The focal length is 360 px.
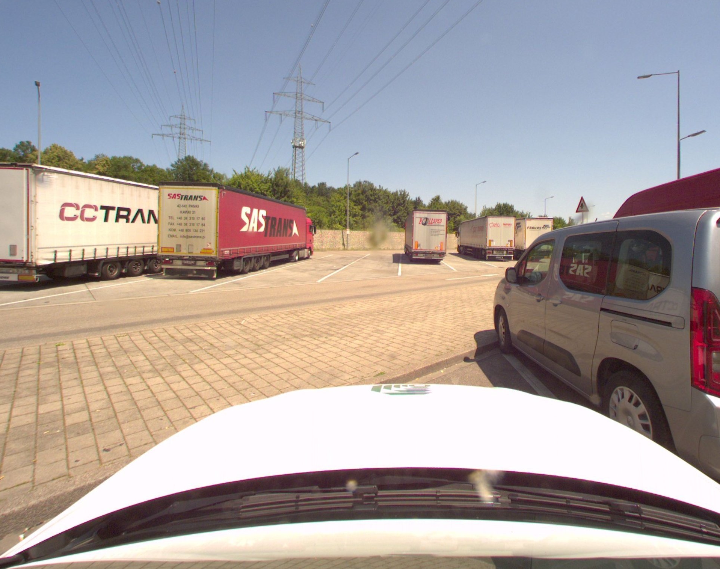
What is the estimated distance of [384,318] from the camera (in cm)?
713

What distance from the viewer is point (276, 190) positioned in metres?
44.9

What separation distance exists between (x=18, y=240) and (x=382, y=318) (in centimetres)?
1252

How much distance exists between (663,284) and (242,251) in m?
17.6

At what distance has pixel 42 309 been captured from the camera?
10039mm

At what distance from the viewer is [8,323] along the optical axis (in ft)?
27.0

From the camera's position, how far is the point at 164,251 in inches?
630

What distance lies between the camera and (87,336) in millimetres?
6709

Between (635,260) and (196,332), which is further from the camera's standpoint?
(196,332)

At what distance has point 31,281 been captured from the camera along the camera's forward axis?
511 inches

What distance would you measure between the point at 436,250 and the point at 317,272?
10.4 metres

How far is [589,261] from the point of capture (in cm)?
288

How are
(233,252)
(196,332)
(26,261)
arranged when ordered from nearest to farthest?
(196,332), (26,261), (233,252)

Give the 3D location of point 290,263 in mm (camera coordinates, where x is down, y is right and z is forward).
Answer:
(-1441, -4615, 25275)

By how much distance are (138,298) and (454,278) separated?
11.9m

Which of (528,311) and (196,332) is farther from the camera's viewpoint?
(196,332)

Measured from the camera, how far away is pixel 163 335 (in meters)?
6.11

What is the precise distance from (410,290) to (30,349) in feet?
30.2

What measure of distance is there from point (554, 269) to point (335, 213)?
49054mm

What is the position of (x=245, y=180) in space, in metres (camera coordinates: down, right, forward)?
(-12.35, -13.38, 43.86)

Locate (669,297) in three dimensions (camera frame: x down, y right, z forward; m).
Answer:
(0.08, 1.86, 2.04)

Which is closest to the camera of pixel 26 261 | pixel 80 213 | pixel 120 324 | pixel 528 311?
pixel 528 311
